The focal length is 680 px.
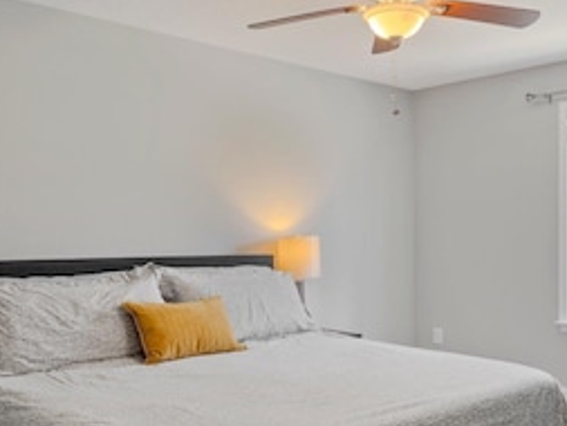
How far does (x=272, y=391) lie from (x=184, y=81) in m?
2.34

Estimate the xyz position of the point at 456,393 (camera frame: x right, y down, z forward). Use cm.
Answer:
(63, 66, 245)

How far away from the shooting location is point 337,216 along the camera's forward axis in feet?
16.7

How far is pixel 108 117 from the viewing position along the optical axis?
3939 mm

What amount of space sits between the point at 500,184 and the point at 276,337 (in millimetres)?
2269

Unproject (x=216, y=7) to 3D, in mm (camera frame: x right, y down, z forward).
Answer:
(-347, -1064, 3643)

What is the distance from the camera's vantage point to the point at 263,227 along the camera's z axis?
15.2 feet

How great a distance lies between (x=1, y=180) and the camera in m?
3.55

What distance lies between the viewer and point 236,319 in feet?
12.0

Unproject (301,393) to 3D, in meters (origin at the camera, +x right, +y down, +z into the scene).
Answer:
(0.07, 0.67, 2.48)

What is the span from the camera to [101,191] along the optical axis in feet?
12.8

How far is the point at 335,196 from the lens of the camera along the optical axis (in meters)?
5.08

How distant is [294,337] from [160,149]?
4.55ft

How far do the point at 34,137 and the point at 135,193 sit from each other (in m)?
0.64

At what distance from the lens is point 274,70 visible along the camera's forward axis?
4.73m

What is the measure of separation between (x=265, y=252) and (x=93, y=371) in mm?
1900

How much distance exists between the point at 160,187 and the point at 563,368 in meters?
2.99

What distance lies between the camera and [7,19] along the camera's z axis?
359 cm
